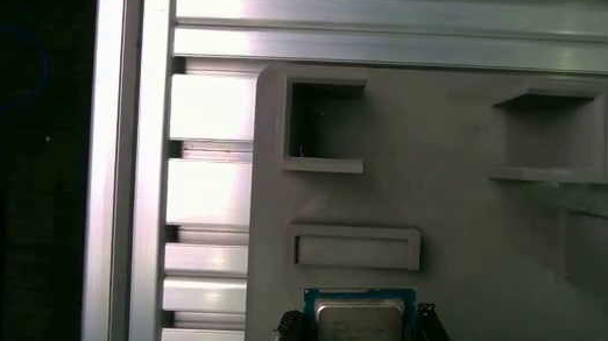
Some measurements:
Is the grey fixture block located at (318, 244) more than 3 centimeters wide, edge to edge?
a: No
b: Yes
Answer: a
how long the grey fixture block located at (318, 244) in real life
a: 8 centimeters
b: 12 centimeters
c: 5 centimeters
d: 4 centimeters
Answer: c
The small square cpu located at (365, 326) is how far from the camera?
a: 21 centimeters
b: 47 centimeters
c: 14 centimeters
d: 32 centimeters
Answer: c
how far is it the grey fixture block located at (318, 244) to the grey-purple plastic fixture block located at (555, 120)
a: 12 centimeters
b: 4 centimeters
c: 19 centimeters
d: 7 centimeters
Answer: a
